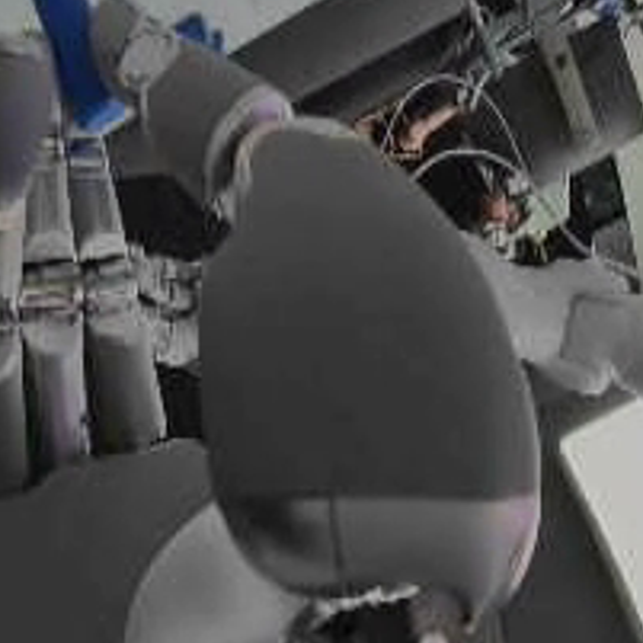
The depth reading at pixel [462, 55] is 4.6 ft.
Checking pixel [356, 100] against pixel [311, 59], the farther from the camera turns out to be pixel [356, 100].
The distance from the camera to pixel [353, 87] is 4.5 ft.
